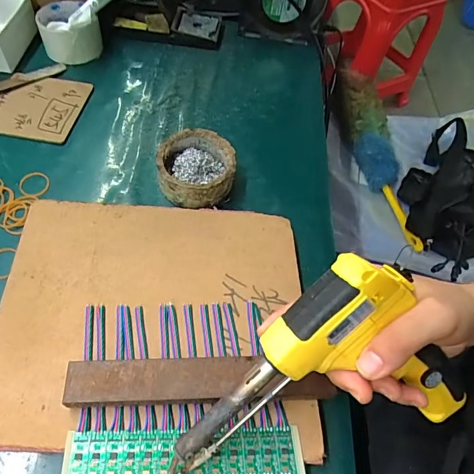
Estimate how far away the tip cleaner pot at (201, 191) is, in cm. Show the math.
Endpoints: (196, 128), (196, 209)
Physical size ≈ 8.8 cm
Size in the image = 209 - 128 = 81 px
Focal length ≈ 380 px
Depth = focal length · physical size / size in the image = 380 · 8.8 / 81 = 41.3 cm
